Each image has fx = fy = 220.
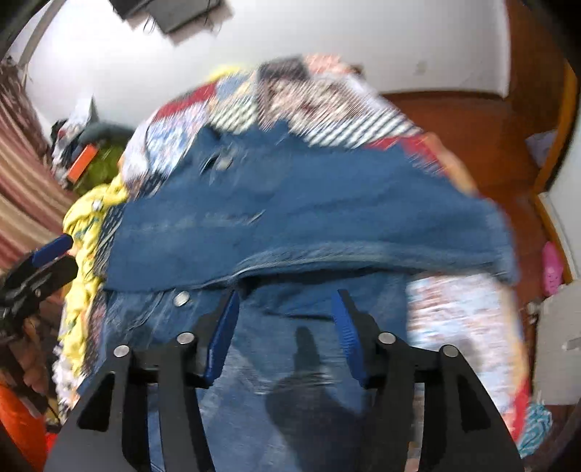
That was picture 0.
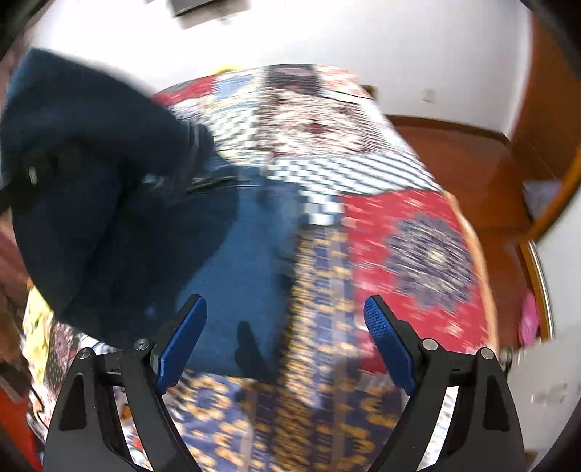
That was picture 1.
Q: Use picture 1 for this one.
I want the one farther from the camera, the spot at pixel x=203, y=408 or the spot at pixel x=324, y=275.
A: spot at pixel x=324, y=275
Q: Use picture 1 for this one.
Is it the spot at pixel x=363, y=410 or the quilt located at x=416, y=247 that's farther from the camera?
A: quilt located at x=416, y=247
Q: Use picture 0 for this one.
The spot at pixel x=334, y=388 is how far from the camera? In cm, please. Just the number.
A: 12.7
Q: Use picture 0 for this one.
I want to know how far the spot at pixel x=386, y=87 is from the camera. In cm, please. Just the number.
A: 113.7
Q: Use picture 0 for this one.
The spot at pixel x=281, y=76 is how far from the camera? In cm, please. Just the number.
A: 47.7
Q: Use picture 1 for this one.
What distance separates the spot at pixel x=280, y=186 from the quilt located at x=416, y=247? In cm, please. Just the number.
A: 16.5
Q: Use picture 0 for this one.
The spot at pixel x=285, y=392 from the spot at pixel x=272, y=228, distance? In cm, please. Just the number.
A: 15.5
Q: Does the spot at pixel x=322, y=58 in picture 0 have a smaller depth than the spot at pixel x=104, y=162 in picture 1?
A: No.
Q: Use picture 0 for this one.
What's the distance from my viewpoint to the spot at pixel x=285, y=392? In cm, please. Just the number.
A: 13.5
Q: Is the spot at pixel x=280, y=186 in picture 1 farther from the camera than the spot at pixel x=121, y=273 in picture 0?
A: No.
